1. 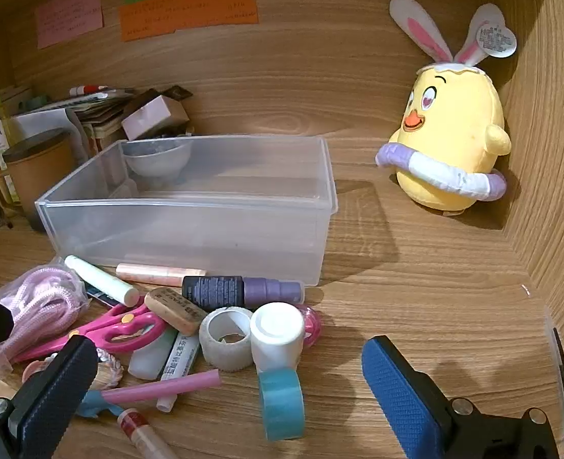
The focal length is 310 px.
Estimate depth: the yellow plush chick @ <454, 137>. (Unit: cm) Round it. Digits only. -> 28
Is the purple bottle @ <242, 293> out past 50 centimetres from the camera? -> No.
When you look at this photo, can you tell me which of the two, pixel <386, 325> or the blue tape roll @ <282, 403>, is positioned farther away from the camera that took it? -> pixel <386, 325>
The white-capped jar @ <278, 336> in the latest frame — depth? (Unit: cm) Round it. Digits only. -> 15
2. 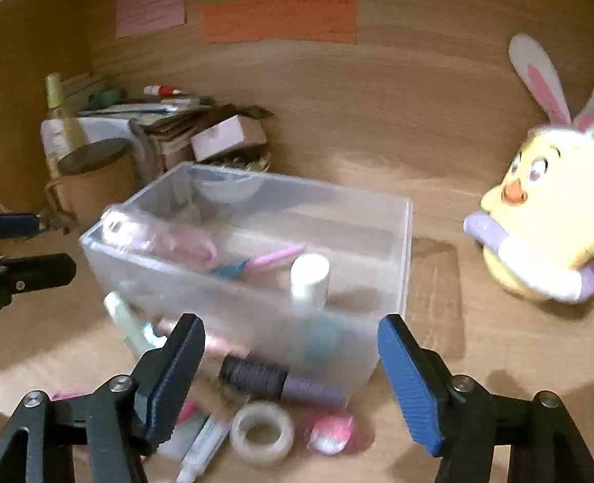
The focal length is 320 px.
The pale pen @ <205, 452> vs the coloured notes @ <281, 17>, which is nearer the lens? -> pale pen
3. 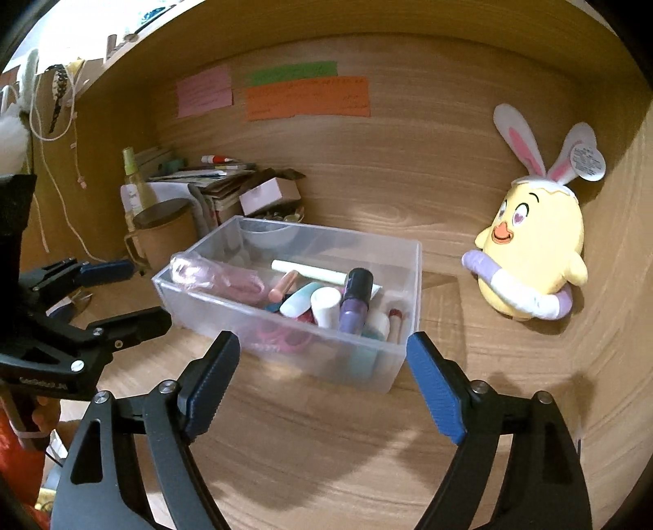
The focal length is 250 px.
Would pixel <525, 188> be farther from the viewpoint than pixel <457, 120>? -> No.
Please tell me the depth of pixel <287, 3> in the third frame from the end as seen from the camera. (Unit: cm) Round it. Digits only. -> 34
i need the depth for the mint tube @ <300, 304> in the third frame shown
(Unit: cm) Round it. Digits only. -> 24
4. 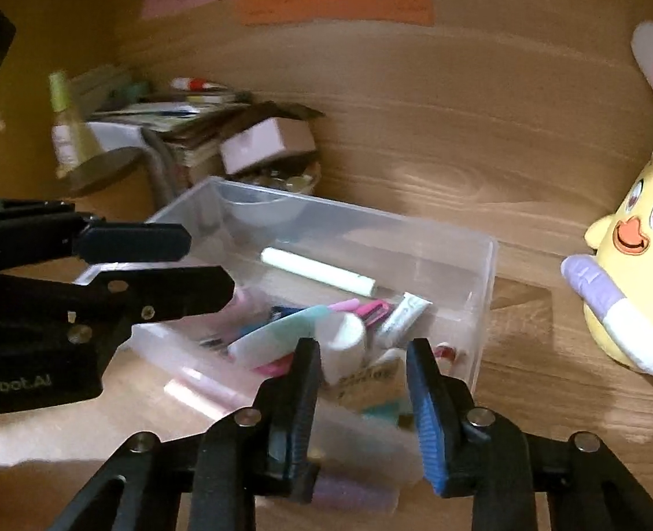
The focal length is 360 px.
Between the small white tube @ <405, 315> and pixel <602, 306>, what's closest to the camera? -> pixel <602, 306>
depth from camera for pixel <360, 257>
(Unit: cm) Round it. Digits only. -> 29
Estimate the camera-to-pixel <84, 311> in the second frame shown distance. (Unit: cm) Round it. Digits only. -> 26
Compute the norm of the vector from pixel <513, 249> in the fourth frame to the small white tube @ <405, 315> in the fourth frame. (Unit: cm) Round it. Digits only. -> 16
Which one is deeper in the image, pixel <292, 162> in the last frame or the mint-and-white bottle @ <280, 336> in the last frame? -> pixel <292, 162> in the last frame
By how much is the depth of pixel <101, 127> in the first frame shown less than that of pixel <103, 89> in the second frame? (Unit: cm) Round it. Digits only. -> 8
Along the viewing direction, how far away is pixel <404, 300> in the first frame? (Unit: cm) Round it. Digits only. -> 24
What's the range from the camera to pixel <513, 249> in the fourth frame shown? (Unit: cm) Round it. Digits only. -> 34
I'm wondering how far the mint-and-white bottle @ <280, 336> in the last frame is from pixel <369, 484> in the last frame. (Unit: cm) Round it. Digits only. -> 10
